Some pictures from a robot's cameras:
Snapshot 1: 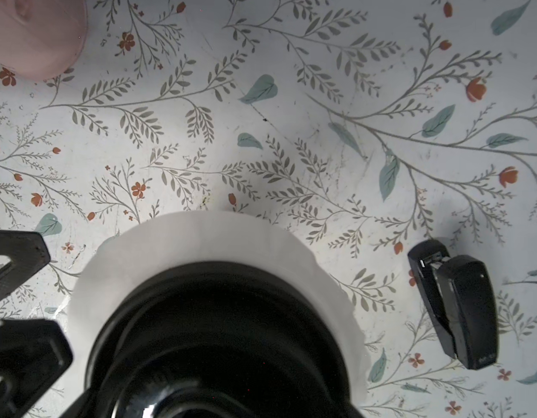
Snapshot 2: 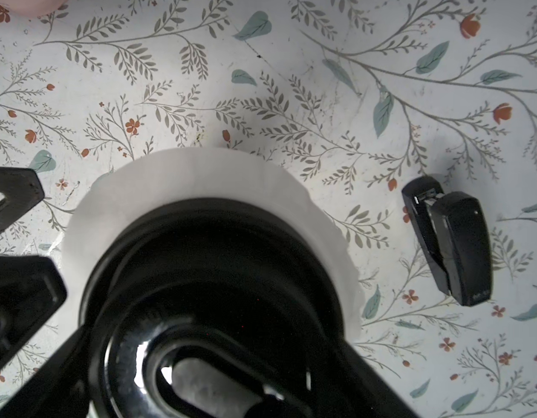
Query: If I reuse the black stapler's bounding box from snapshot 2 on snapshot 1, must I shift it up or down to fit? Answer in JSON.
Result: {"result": "down"}
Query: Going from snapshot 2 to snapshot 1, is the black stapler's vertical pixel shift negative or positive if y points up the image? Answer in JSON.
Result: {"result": "negative"}
